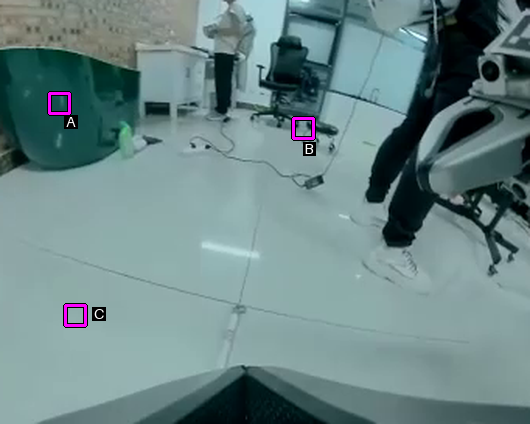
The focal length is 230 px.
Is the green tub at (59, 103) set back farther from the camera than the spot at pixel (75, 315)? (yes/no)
yes
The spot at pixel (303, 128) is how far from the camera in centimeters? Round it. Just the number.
328
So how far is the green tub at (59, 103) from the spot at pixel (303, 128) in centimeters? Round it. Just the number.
293
